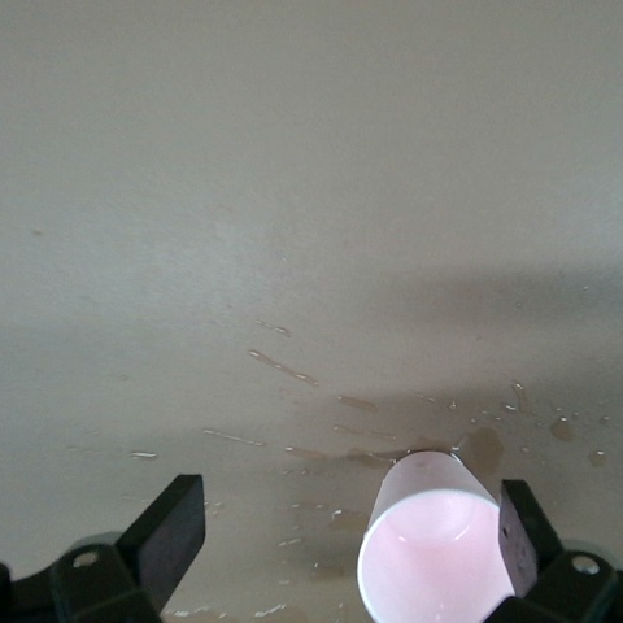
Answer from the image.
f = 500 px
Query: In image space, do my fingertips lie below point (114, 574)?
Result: no
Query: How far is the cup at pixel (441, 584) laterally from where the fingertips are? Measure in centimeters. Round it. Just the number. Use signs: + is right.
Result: +4
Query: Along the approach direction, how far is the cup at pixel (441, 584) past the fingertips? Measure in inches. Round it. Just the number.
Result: 4
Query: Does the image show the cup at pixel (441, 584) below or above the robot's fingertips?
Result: below
